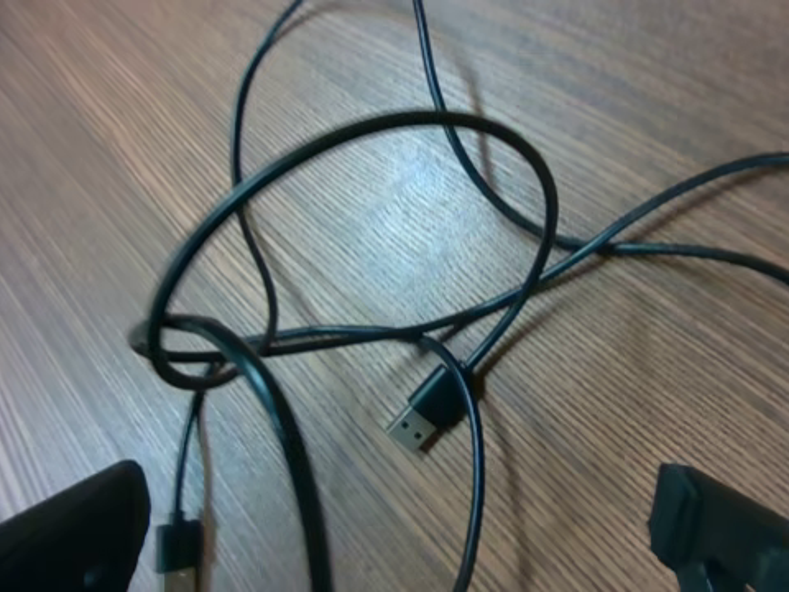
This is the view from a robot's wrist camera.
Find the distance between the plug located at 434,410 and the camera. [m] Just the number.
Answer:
0.174
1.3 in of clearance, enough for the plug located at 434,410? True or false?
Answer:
True
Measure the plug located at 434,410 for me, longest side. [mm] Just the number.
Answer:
29
